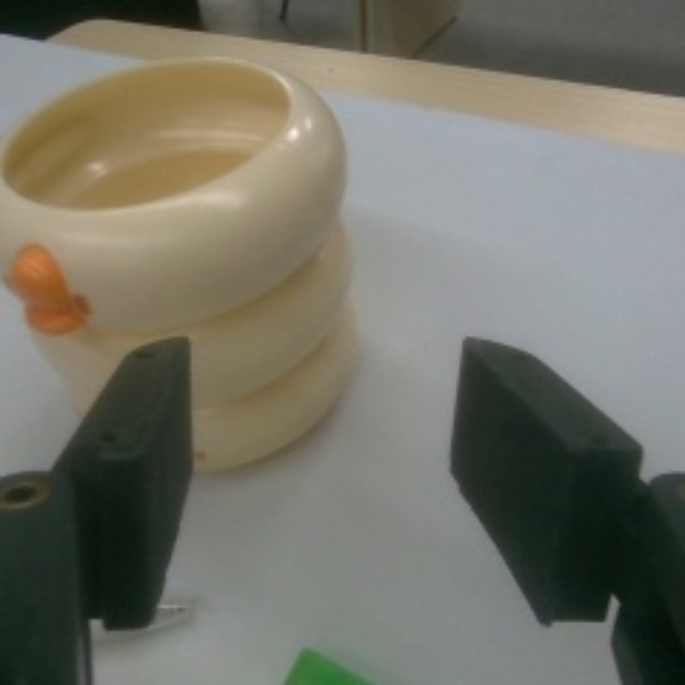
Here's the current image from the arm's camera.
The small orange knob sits 14 cm from the camera.
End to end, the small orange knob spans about 2 cm.
